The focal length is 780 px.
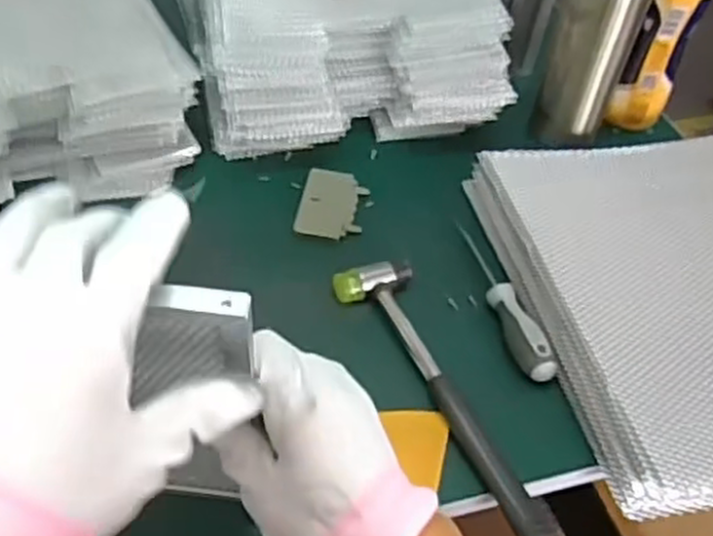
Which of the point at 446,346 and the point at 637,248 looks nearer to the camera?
the point at 446,346

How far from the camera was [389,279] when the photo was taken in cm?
61.4

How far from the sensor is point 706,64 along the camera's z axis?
2.058m

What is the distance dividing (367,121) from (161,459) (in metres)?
0.559

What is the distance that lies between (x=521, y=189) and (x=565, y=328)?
0.176 metres

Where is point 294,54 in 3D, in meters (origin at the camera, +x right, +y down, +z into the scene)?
(-0.054, -0.185, 0.669)

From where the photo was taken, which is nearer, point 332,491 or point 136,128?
point 332,491

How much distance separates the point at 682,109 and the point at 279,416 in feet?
6.844

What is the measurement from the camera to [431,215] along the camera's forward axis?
0.700 metres

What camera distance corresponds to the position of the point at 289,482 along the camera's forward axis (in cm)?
33.2

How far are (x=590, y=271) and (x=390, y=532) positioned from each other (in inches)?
16.49

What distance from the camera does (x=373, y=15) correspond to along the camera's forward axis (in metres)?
0.693

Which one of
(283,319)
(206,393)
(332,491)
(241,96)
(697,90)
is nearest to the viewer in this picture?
(206,393)

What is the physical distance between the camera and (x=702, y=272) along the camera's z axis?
0.684m

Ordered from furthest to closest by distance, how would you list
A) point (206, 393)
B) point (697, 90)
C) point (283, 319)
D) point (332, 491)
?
point (697, 90)
point (283, 319)
point (332, 491)
point (206, 393)

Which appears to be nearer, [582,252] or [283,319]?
[283,319]

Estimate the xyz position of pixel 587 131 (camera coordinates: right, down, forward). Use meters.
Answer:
(0.230, -0.137, 0.788)

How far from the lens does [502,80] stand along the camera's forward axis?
0.710 metres

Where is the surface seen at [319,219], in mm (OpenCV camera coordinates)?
(-32, -42, 667)

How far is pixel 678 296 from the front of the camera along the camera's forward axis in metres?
0.681

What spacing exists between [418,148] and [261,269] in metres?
0.235

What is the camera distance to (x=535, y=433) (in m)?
0.560

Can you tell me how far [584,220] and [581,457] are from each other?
0.795 feet
